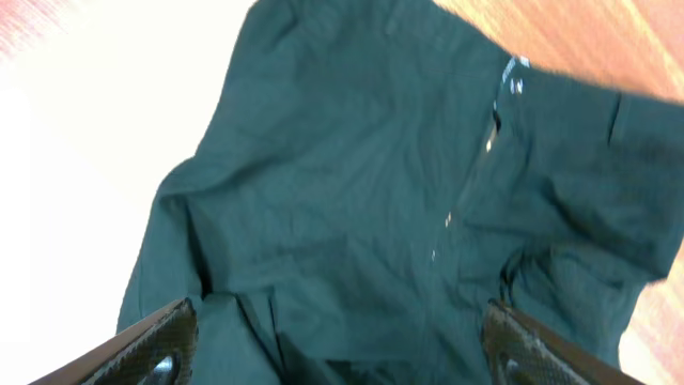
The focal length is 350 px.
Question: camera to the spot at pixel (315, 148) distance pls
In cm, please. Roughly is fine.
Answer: 29 centimeters from the camera.

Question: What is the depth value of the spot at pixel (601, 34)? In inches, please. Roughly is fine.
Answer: It's about 14 inches away.

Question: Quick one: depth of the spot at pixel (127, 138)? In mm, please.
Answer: 280 millimeters, roughly.

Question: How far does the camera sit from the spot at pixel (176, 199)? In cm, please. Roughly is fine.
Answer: The camera is 26 centimeters from the spot at pixel (176, 199).

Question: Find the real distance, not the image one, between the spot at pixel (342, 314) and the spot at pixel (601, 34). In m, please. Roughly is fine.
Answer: About 0.38 meters.

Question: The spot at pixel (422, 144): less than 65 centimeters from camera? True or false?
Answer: True

